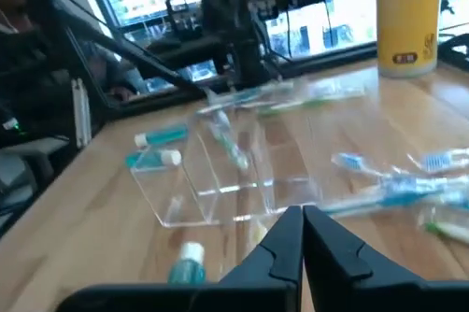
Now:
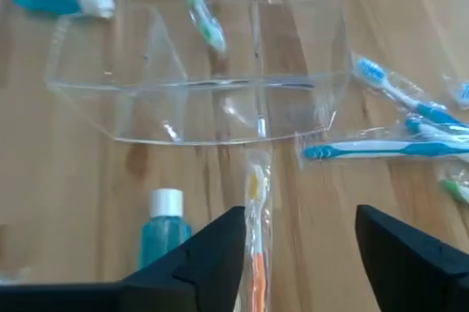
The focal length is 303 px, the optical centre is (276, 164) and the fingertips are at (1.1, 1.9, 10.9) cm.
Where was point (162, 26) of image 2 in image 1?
[209, 163]
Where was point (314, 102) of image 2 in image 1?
[310, 187]
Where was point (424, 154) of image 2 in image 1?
[397, 203]
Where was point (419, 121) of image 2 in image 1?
[391, 183]
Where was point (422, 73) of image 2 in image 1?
[394, 159]
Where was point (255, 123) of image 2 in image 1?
[265, 205]
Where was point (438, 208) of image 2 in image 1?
[426, 247]
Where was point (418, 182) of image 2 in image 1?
[402, 228]
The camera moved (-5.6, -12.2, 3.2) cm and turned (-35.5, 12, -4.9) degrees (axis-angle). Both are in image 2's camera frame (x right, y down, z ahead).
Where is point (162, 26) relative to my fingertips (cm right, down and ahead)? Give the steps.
In image 1: (209, 163)
Lens distortion: small
Without the rotation = (209, 163) rotated by (35.5, -12, 4.9) degrees = (119, -77)
Disparity in y = -77 − 26 = -103 px
Pixels from centre = -77 − 164 = -241 px
Depth = (focal length × move down − pixels from centre × move ahead) / disparity = (303 × (-12.2) − (-241) × 3.2) / (-103) = (-3696.6 − (-771.2)) / (-103) = -2925.4 / (-103) = 28.4 cm
Right of the camera ≈ -10.9 cm
Down from the camera ≈ -13.0 cm
From the fingertips = (right, down, depth) − fingertips = (-10.9, -13.0, 28.4) − (1.1, 1.9, 10.9) = (-12.0, -14.9, 17.5) cm
Between the fingers? no
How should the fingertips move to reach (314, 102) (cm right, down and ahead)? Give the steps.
In image 1: (310, 187)
Lens distortion: small
Without the rotation = (310, 187) rotated by (35.5, -12, 4.9) degrees = (251, -19)
Disparity in y = -19 − 102 = -121 px
Pixels from centre = -19 − 164 = -183 px
Depth = (focal length × move down − pixels from centre × move ahead) / disparity = (303 × (-12.2) − (-183) × 3.2) / (-121) = (-3696.6 − (-585.6)) / (-121) = -3111 / (-121) = 25.7 cm
Right of the camera = (x − centre x) × depth / focal length = (314 − 276) × 25.7 / 303 = 3.2 cm
Down from the camera = (y − centre y) × depth / focal length = (102 − 164) × 25.7 / 303 = -5.3 cm
From the fingertips = (right, down, depth) − fingertips = (3.2, -5.3, 25.7) − (1.1, 1.9, 10.9) = (2.1, -7.2, 14.8) cm
Between the fingers? no
